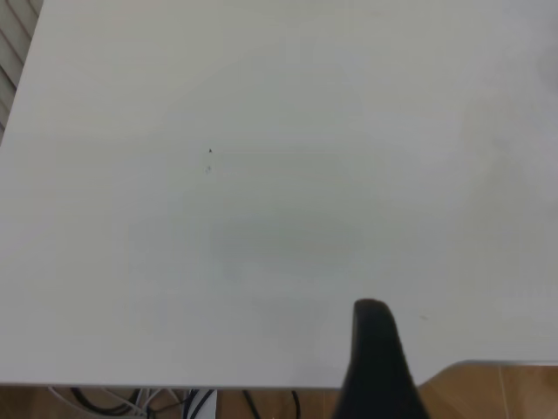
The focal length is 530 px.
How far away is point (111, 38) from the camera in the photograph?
2.044ft

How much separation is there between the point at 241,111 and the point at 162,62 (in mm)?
113

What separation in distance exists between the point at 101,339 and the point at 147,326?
41mm

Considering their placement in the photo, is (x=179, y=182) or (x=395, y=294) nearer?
(x=395, y=294)

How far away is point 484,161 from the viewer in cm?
54.6

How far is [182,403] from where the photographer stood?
1.447 meters

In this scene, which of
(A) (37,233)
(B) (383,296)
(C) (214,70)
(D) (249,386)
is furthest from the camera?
(C) (214,70)

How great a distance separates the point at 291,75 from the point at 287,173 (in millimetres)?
125

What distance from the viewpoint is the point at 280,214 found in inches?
20.66

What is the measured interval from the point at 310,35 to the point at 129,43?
209 millimetres

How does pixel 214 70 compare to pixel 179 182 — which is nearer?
pixel 179 182

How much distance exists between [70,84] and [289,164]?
26.3 centimetres

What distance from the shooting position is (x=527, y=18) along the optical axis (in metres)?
0.625

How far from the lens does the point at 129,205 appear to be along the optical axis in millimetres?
532

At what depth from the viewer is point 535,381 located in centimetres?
143.3

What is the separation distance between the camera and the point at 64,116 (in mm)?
578

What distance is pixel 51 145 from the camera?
1.846 ft

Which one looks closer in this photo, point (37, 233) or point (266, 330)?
point (266, 330)

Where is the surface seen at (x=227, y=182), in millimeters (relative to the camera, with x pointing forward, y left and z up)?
(540, 59, 34)

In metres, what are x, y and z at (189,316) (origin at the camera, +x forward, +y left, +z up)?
(0.483, 0.086, -0.091)

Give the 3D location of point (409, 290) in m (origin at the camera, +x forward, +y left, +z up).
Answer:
(0.490, -0.114, -0.068)

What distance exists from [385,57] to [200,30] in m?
0.216

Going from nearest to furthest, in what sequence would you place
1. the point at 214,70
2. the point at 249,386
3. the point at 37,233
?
the point at 249,386
the point at 37,233
the point at 214,70
